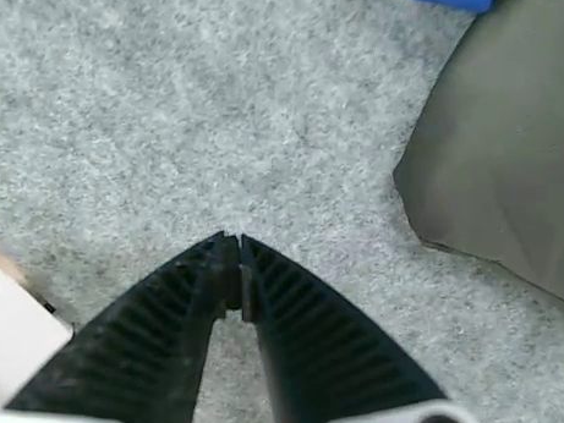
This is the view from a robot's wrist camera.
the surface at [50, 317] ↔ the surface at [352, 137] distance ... 4.9 inches
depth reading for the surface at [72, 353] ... 3.7 inches
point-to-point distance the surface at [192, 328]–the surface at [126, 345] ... 0.5 inches
